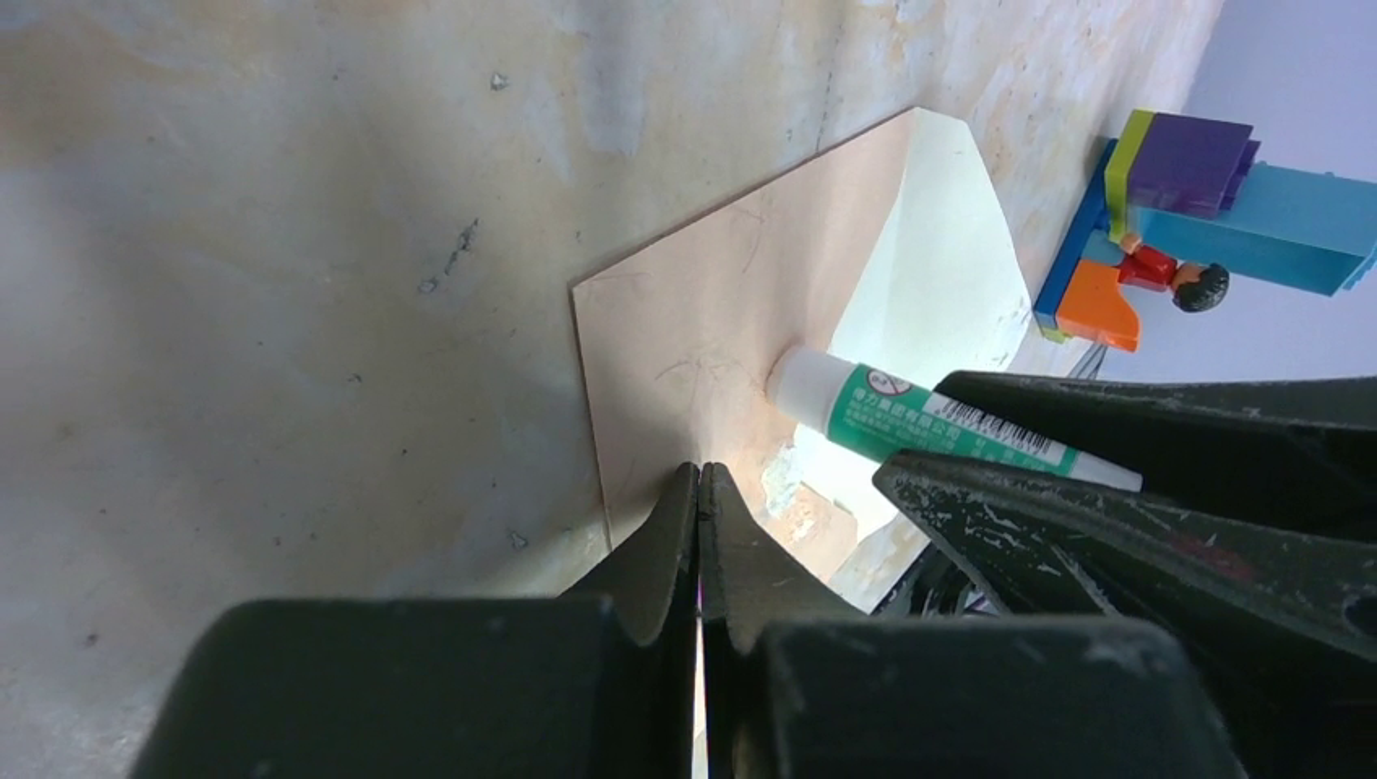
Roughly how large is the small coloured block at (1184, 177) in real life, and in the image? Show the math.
Actual span ≈ 4.0 cm
Opposite edges: (1178, 211), (1197, 119)
Apparent span = sqrt((1197 - 1178)^2 + (211 - 119)^2) = 94 px
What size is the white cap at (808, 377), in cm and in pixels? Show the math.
Actual span ≈ 1.6 cm
Opposite edges: (792, 416), (820, 352)
Apparent span = sqrt((820 - 792)^2 + (416 - 352)^2) = 70 px
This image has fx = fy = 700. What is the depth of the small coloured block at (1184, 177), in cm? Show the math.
Distance from the camera = focal length * actual span / apparent span = 700 * 4.0 / 94 = 29.8 cm
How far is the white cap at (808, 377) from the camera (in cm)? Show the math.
Distance from the camera = focal length * actual span / apparent span = 700 * 1.6 / 70 = 16.0 cm
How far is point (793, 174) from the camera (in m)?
0.14
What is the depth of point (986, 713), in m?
0.03
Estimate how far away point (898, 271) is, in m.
0.20
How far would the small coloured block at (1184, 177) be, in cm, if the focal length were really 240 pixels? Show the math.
Distance from the camera = focal length * actual span / apparent span = 240 * 4.0 / 94 = 10.2 cm
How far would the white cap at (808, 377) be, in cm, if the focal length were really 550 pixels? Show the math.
Distance from the camera = focal length * actual span / apparent span = 550 * 1.6 / 70 = 12.6 cm
